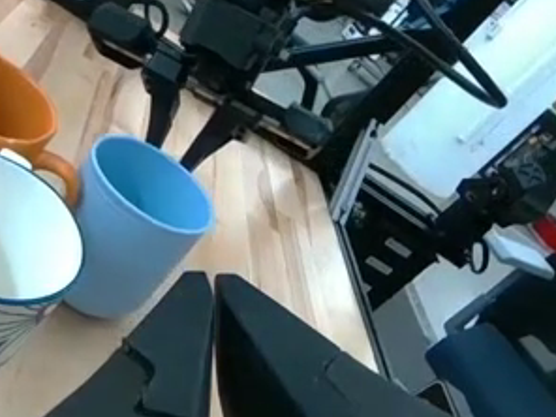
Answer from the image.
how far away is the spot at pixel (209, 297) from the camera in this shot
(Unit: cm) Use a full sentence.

The z-distance from the camera to the spot at pixel (209, 297) is 9 cm.

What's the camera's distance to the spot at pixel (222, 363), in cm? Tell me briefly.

The spot at pixel (222, 363) sits 9 cm from the camera.

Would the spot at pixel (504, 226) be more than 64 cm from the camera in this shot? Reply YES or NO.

YES

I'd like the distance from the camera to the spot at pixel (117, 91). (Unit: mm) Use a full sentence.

Seen from the camera, the spot at pixel (117, 91) lies at a depth of 651 mm.

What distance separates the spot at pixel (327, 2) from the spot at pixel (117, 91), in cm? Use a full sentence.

The spot at pixel (327, 2) and the spot at pixel (117, 91) sit about 32 cm from each other.

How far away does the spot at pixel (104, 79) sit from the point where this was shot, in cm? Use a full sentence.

The estimated depth of the spot at pixel (104, 79) from the camera is 65 cm.

